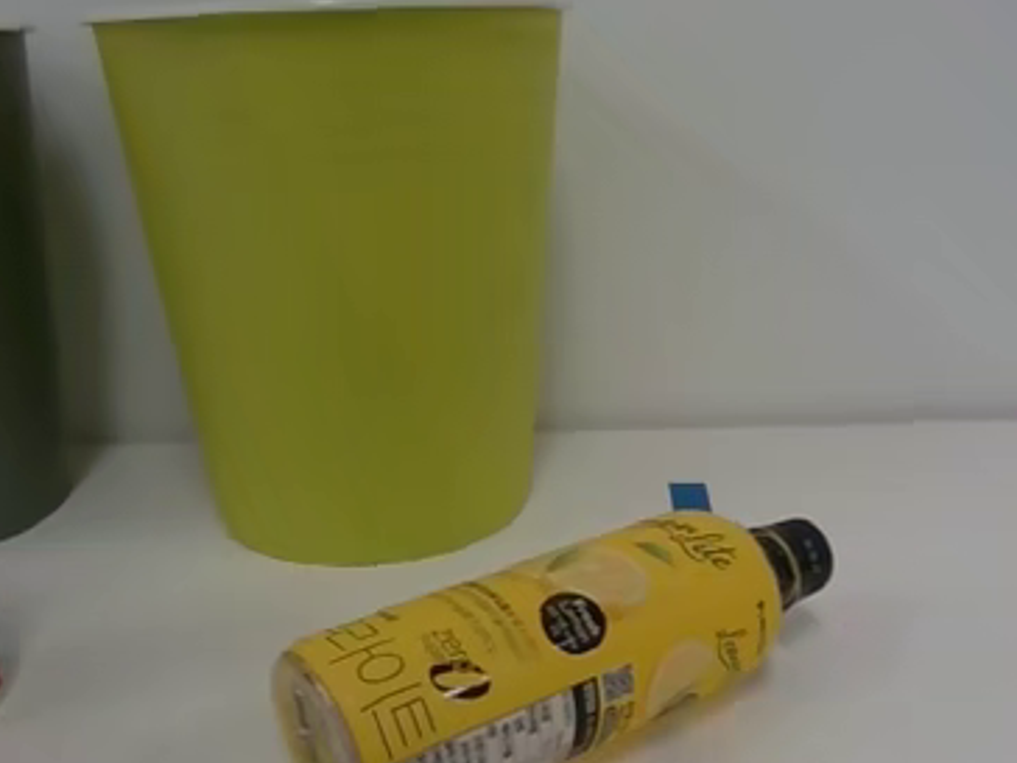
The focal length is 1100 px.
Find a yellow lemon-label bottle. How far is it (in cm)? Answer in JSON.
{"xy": [386, 730], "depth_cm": 29.0}
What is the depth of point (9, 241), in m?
0.497
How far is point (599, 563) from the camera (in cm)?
34.7
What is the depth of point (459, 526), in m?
0.503
